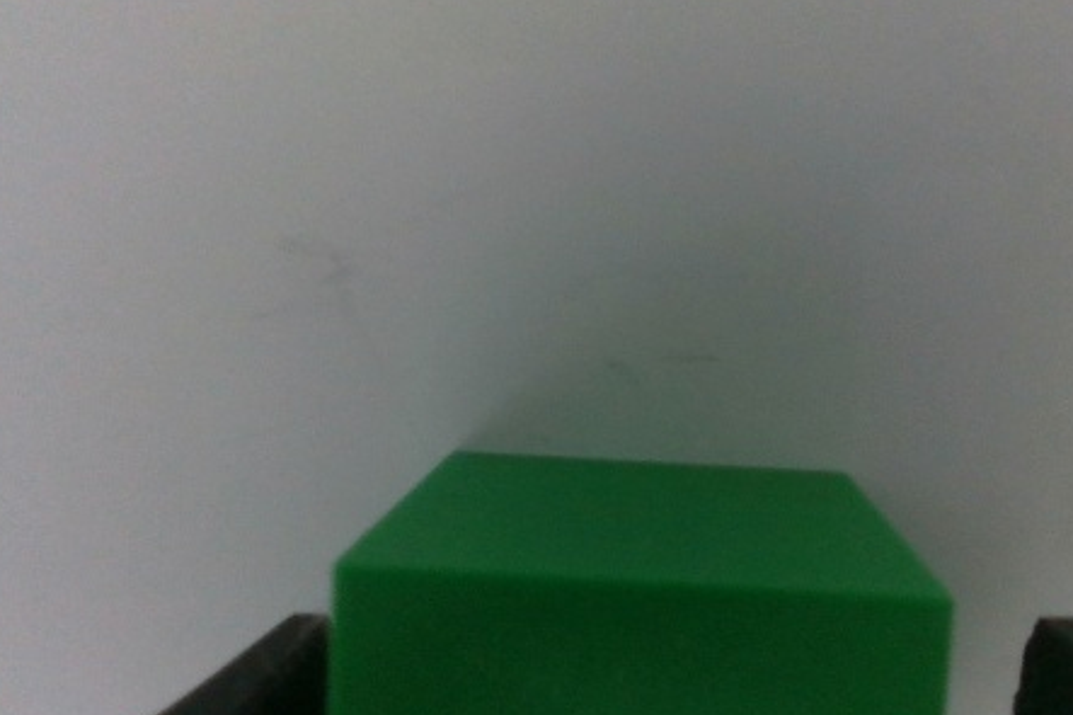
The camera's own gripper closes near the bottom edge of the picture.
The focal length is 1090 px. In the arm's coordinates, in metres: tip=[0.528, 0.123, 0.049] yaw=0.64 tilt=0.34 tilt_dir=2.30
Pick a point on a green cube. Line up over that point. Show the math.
Green cube: at (645, 648)
Where the gripper would land: (673, 705)
Error right in the picture ~ -0.003 m
Error up in the picture ~ 0.013 m
Picture right, in the arm's axes = (cos(yaw), sin(yaw)) = (cos(0.64), sin(0.64)) = (0.802, 0.597)
Picture up, in the arm's axes = (-sin(yaw), cos(yaw)) = (-0.597, 0.802)
Move = error right * picture right + error up * picture up = -0.003 * (0.802, 0.597) + 0.013 * (-0.597, 0.802) = (-0.010, 0.009) m
Target = tip + move = (0.528, 0.123) + (-0.010, 0.009) = (0.518, 0.132) m
Length of the move = sqrt((-0.010)**2 + 0.009**2) = 0.013 m
Lined up already (within 0.02 m)? 0.013 < 0.02, so yes
